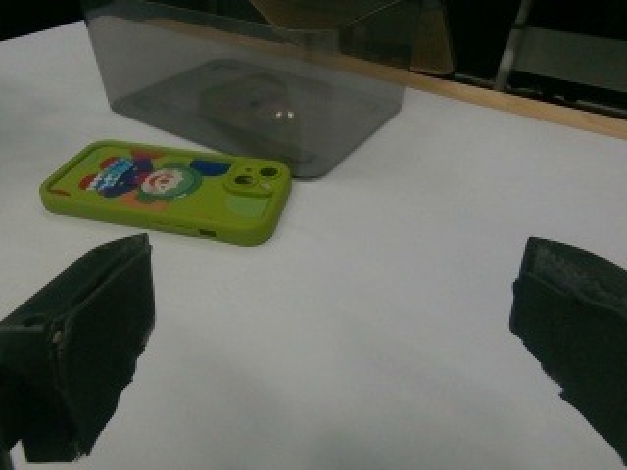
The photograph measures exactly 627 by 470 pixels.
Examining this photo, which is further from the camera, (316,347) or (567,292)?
(316,347)

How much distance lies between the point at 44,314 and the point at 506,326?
0.656 ft

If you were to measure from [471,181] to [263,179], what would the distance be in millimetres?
145

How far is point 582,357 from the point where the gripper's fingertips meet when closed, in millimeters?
60

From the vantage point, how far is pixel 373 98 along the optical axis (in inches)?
12.68

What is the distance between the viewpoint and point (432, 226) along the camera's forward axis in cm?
26.2

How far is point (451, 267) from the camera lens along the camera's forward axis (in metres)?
0.24

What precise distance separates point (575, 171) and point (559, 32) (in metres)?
1.44

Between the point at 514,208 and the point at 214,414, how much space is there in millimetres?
221

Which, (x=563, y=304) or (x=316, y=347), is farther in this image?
(x=316, y=347)

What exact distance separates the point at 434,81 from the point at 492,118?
105 mm

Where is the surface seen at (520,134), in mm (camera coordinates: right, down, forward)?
(170, -83, 359)

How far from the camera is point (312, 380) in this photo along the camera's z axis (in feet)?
0.59

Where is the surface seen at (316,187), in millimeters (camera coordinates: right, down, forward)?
(2, -33, 289)

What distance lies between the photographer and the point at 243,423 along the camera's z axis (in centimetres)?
16.4

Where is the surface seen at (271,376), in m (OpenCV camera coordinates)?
(-0.018, 0.060, 0.181)

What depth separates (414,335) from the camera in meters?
0.20

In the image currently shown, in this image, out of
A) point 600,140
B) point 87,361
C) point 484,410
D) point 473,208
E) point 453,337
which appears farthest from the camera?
point 600,140

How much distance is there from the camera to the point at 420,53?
0.45 meters

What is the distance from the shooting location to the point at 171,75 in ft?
0.99

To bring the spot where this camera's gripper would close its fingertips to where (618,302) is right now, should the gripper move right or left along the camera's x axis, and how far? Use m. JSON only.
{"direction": "right", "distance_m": 0.044}

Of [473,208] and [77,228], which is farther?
[473,208]

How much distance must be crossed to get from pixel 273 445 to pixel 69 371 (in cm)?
11.8

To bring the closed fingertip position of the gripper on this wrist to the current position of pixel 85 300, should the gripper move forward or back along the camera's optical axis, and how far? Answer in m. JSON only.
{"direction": "back", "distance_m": 0.049}

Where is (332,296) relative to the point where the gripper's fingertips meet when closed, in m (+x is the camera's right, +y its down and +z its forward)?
(0.007, 0.025, 0.104)

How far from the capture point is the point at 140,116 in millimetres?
349

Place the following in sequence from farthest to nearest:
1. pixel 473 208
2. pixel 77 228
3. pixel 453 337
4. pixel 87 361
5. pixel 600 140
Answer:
pixel 600 140
pixel 473 208
pixel 77 228
pixel 453 337
pixel 87 361
